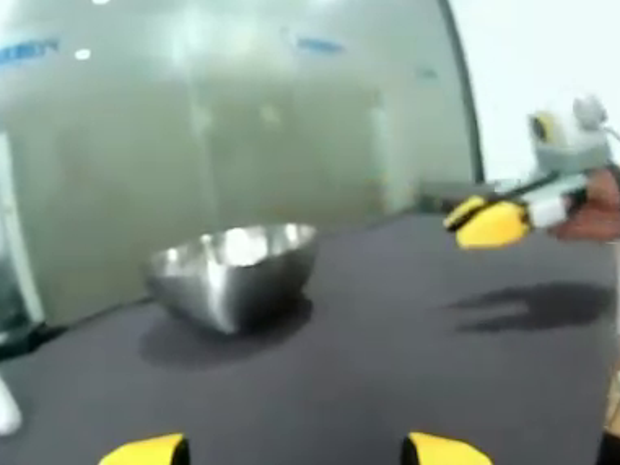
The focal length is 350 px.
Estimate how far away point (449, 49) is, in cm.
114.0
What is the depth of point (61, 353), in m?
0.36
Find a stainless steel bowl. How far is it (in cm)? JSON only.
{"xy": [235, 273], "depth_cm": 28.3}
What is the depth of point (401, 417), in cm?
19.7
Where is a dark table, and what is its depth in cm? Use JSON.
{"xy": [417, 368], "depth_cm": 24.3}
